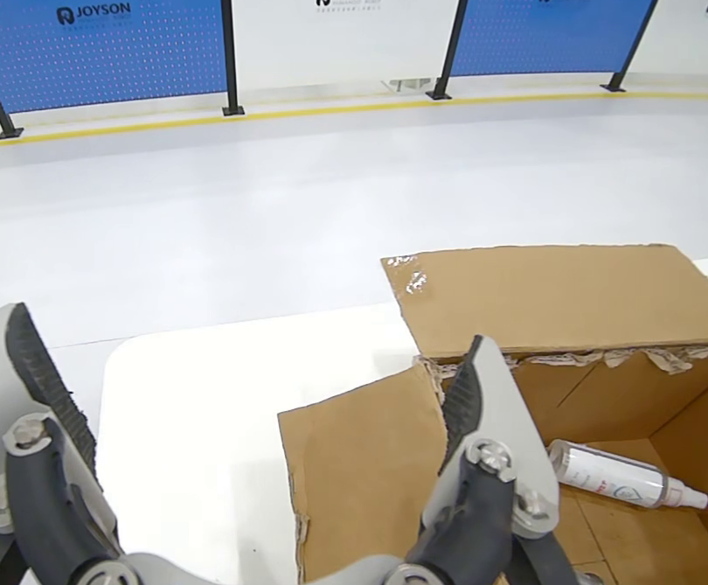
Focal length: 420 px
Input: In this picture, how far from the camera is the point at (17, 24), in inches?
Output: roughly 76.2in
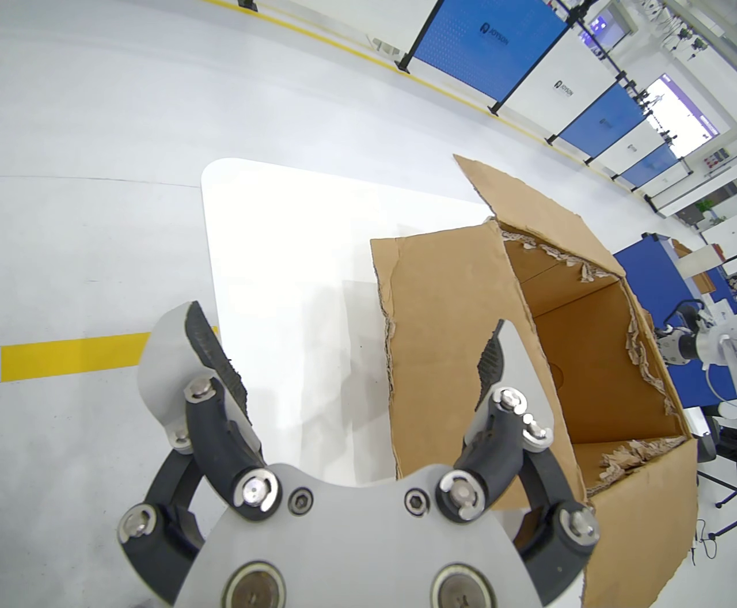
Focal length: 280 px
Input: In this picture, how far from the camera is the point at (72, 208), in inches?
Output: roughly 33.0in
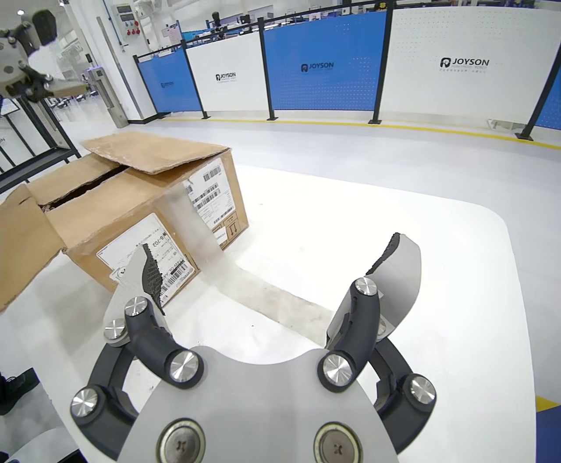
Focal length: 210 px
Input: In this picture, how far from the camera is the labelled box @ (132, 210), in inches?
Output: roughly 9.5in
